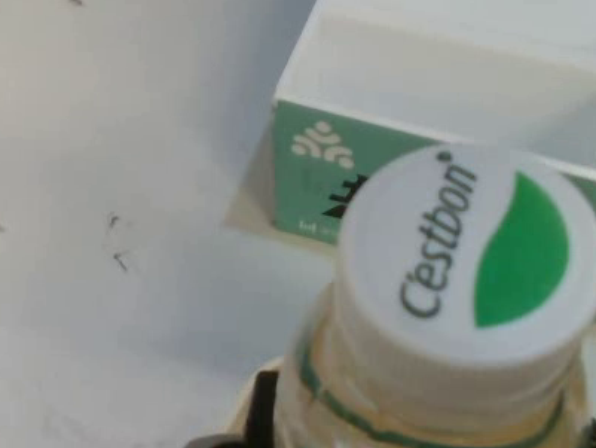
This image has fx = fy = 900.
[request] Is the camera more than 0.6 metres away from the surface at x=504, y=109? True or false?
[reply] False
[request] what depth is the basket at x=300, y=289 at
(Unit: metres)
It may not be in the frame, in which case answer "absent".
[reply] absent
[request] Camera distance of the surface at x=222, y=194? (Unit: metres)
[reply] 0.373 metres
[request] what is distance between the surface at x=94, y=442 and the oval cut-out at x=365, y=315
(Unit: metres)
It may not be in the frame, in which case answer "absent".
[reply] absent
